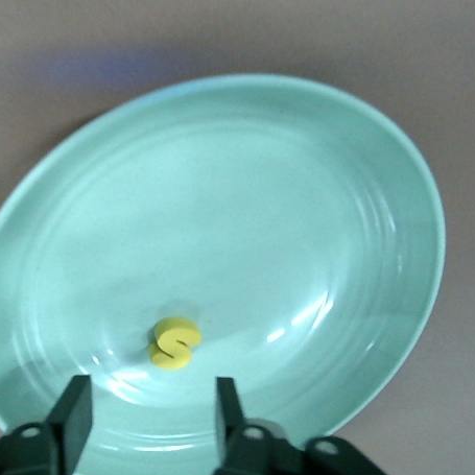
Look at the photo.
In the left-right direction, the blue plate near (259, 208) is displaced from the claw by 1.7in right.
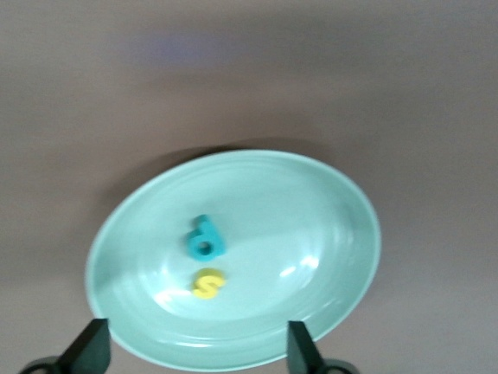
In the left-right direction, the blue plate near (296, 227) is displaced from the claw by 2.5in right.
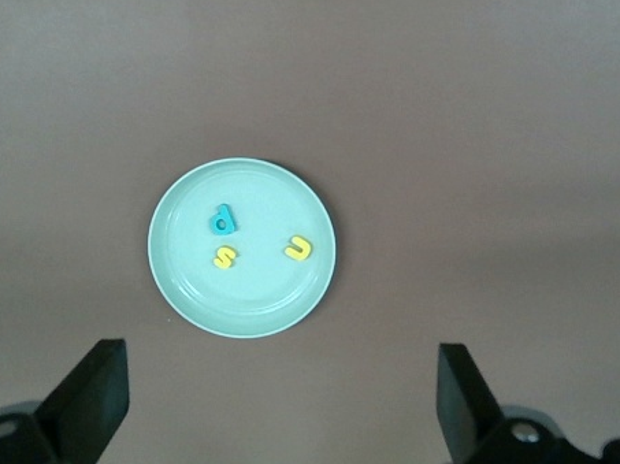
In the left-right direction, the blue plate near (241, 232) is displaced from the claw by 2.9in left.
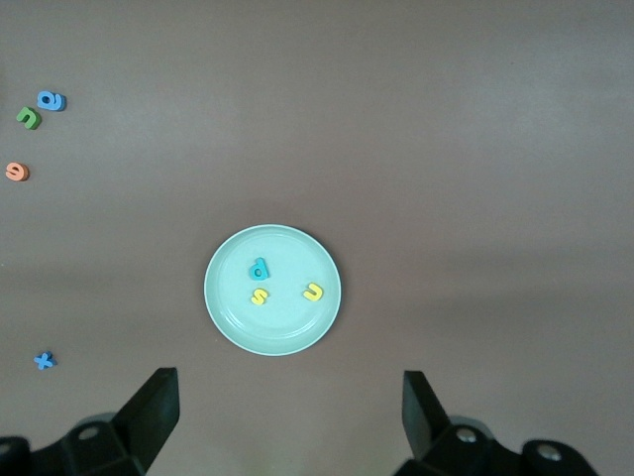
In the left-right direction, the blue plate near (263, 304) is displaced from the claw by 2.8in left.
